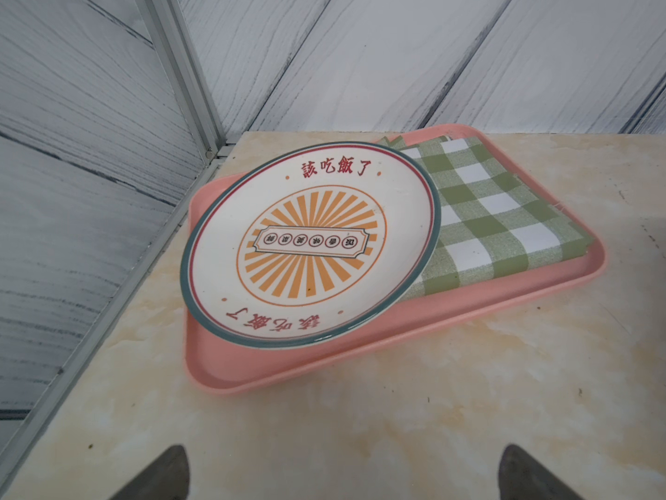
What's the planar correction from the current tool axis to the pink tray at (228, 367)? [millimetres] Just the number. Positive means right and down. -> (-67, 54)
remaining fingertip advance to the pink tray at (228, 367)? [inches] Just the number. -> 3.6
